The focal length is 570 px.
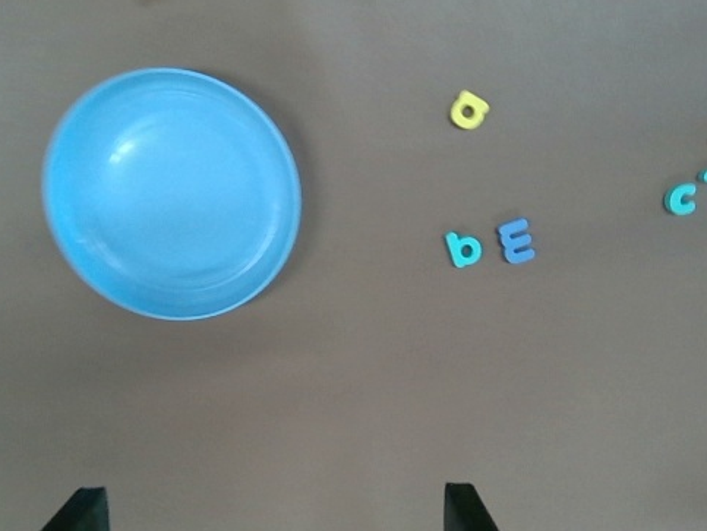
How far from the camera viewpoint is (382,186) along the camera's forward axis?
1.541ft

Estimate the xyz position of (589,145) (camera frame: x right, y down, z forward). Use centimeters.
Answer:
(19.0, -9.7, 47.3)

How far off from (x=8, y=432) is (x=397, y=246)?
0.403 meters

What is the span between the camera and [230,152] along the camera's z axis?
446 millimetres

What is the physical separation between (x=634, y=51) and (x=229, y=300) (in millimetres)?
375

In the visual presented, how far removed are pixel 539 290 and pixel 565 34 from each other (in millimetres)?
207

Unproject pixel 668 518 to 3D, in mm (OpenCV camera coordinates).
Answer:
(320, 259, 590)

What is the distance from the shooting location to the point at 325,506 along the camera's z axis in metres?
0.557

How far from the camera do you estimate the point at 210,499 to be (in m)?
0.545

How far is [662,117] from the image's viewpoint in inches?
18.56

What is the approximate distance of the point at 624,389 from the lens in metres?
0.543

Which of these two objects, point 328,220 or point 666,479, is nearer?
point 328,220

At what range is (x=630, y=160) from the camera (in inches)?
18.89

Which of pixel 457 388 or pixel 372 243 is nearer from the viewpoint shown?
pixel 372 243

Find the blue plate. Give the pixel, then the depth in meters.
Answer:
(170,195), 0.453 meters

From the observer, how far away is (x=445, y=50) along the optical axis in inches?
17.45

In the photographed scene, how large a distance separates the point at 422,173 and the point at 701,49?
0.761ft

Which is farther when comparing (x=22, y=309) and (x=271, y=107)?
(x=22, y=309)
